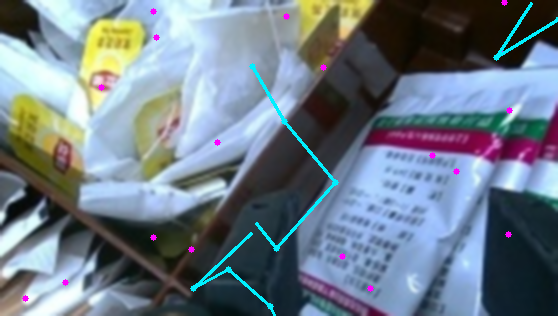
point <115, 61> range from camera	17.2 cm
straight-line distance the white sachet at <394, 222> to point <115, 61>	9.9 cm
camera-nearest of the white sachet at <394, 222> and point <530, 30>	The white sachet at <394, 222>
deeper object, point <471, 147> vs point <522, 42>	Point <522, 42>
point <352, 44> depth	15.0 cm
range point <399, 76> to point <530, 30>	4.6 cm
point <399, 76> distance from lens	18.6 cm
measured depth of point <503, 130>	13.3 cm
